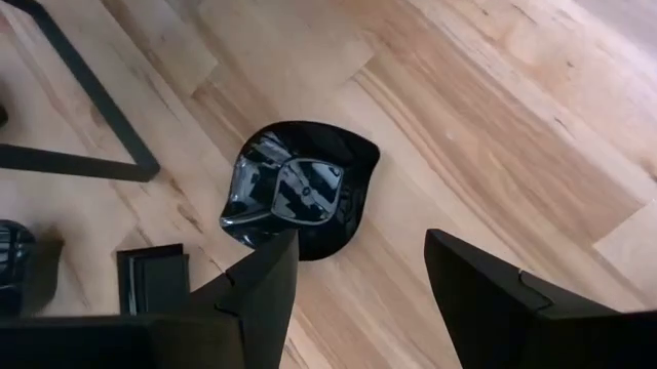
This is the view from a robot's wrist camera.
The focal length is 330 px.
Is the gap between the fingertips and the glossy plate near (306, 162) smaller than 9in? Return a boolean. true
